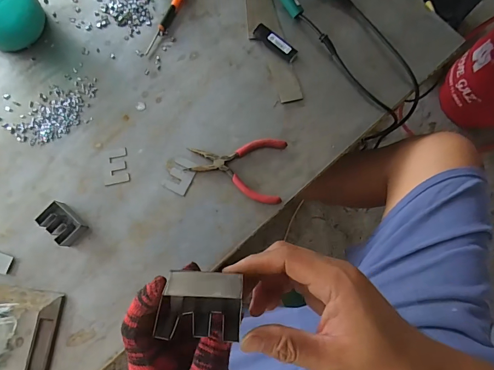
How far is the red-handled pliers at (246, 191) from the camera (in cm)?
51.2
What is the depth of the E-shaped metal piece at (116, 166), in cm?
51.6
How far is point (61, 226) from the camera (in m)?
0.465
